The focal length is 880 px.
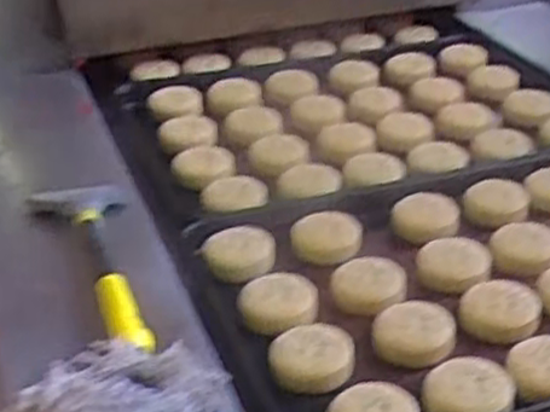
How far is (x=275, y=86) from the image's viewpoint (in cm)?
132.8

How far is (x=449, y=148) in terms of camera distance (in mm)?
1156

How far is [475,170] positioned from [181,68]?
0.495 m

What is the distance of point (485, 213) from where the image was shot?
101.6 cm

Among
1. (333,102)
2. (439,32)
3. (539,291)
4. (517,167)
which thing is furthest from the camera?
(439,32)

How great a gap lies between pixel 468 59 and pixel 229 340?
847 millimetres

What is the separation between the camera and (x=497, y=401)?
71.1 centimetres

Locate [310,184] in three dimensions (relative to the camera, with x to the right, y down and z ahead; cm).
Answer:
(4.2, -2.5, 105.5)

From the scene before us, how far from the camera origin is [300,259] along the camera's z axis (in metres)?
0.938

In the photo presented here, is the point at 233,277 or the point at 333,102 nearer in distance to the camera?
the point at 233,277

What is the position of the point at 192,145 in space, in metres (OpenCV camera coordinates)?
(-0.105, -0.077, 1.150)

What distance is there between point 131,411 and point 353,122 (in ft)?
2.299

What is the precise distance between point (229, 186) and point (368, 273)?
256 mm

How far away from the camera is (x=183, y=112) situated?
1.201 meters

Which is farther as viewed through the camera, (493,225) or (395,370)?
(493,225)

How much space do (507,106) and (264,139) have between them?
37.6 cm

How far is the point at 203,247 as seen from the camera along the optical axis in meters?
0.946

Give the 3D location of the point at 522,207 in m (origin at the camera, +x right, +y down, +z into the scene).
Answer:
(0.292, 0.002, 1.031)

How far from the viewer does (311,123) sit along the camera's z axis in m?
1.248

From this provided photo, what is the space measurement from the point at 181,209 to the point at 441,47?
0.680 m

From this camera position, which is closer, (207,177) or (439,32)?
(207,177)

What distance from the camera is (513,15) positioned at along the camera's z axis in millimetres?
1593

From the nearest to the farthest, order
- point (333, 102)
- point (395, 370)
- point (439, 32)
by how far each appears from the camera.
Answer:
point (395, 370) < point (333, 102) < point (439, 32)
